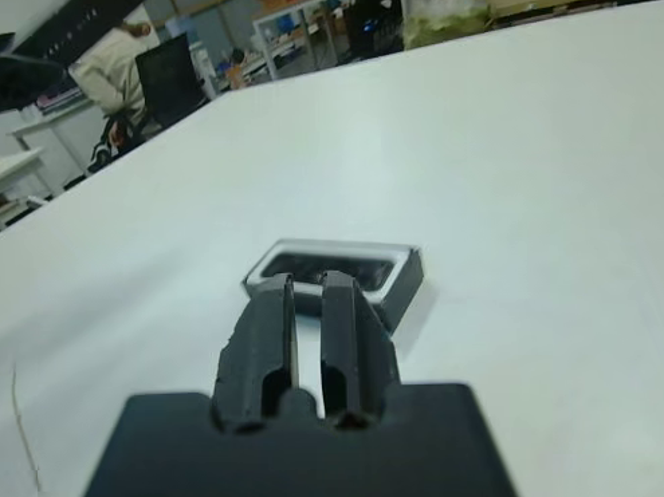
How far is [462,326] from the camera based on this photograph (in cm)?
20.0

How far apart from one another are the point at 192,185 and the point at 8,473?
37.7 cm

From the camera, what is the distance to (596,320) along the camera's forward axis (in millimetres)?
181

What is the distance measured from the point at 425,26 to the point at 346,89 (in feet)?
6.791

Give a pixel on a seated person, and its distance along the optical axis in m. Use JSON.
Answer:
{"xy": [114, 63], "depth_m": 2.100}

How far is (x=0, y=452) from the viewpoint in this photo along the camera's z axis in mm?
222

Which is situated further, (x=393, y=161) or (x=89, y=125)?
(x=89, y=125)

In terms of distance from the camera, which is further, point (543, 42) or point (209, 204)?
point (543, 42)

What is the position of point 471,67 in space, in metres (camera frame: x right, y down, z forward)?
(0.171, -0.221, 0.534)

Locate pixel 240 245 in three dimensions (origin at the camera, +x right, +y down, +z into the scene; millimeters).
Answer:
(-79, -2, 343)

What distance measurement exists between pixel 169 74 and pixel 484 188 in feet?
7.434

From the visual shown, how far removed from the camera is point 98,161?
252.0 cm

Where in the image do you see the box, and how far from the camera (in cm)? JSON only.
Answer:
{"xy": [403, 286], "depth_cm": 21.7}

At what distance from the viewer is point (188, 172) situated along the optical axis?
0.571 m

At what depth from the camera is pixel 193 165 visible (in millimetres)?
589

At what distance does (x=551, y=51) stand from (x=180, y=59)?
2.181 meters

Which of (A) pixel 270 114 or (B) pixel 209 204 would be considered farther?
(A) pixel 270 114

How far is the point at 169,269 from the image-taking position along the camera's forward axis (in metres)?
0.349

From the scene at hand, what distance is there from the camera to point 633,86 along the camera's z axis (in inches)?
14.10
